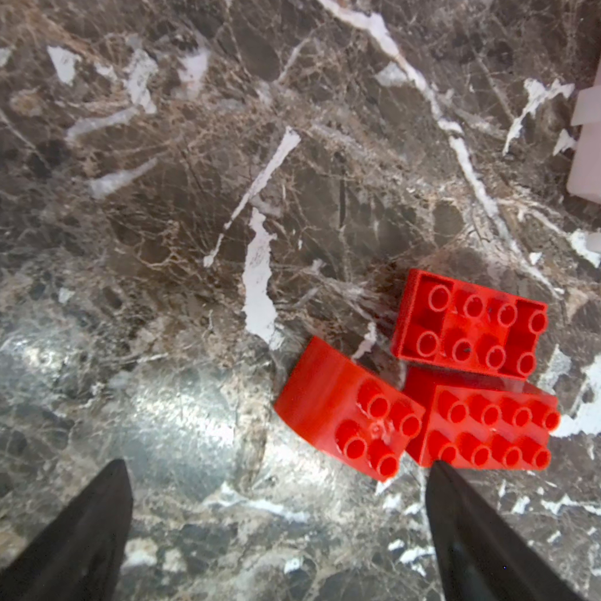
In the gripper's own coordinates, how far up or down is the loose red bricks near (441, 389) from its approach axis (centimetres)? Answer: 2.0 centimetres down
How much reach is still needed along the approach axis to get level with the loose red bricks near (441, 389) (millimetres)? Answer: 50 millimetres
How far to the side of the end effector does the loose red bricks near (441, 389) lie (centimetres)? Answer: 6.4 centimetres to the right
